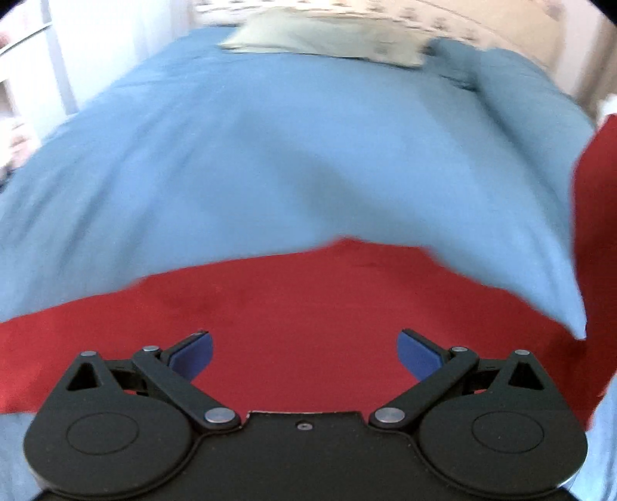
Input: Range to the point at (x=401, y=139) in millimetres? Answer in a sentence.
Output: Its depth is about 480 millimetres.
Input: How far away from the viewer does the point at (x=215, y=359) sit in millimetres? Tell me briefly.
Output: Somewhere near 235 millimetres.
Input: The point at (x=384, y=491) and the point at (x=401, y=139): distance in millimetres? Tell me briefly.
Output: Just about 550 millimetres.
Input: Figure out whether the point at (x=269, y=361) or the point at (x=165, y=105) is nearer the camera. Answer in a sentence.
Output: That's the point at (x=269, y=361).
Input: Tell me the distance between the camera and the point at (x=384, y=491). (in millimetres) Tell me briefly.
Output: Close to 38 millimetres.
Input: What is the distance between the camera and the point at (x=150, y=275) in millimetres? Tell me briefly.
Output: About 274 millimetres.
Input: Kindly provide the distance between the point at (x=269, y=361) and the point at (x=150, y=275). (in millimetres) Tell me briefly.
Output: About 157 millimetres, straight-line.
Input: How far off is the point at (x=411, y=398) from whoever took this picture in millimetres? Tell me briefly.
Output: 67 millimetres from the camera.
